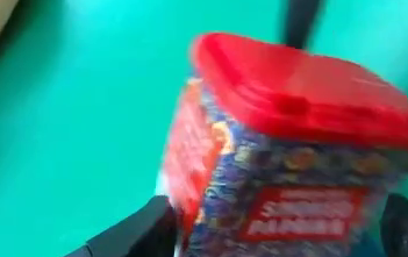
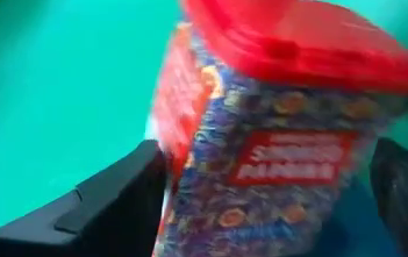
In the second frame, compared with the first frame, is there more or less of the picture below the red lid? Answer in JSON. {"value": "more"}
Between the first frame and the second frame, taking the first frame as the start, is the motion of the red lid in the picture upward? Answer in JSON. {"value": "yes"}
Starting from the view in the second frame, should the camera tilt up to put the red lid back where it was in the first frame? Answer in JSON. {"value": "yes"}
